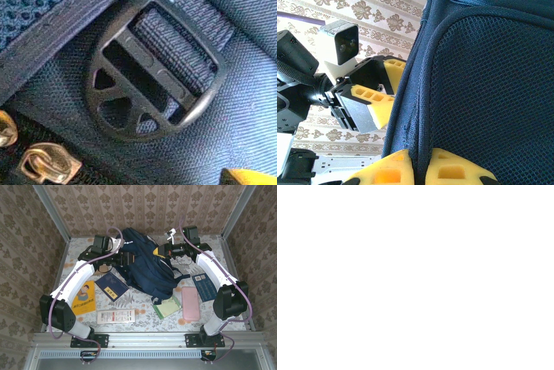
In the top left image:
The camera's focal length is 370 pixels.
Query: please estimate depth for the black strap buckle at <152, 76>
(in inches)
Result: 3.6
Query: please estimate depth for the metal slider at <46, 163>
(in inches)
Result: 3.6
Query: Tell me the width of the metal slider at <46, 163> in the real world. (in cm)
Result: 1.4
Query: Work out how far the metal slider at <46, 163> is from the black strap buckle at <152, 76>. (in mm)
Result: 34
